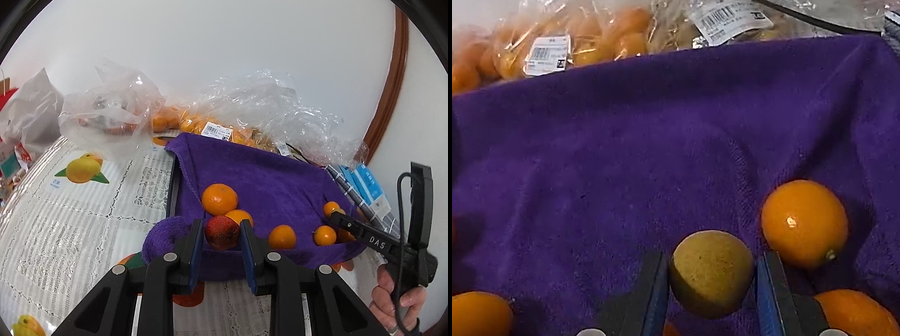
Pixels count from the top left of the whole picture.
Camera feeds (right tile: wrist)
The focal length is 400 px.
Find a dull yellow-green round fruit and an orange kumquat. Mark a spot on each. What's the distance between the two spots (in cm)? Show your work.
Dull yellow-green round fruit: at (713, 282), depth ≈ 11.2 cm
Orange kumquat: at (805, 224), depth ≈ 14.0 cm
Difference across the image ≈ 3.6 cm
Depth difference = 14.0 - 11.2 = 2.8 cm
Distance = √(difference across the image² + depth difference²) = √(3.6² + 2.8²) = 4.6 cm
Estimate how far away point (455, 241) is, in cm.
20.1
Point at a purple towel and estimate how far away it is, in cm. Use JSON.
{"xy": [679, 150], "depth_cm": 22.0}
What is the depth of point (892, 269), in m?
0.14
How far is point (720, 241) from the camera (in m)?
0.12
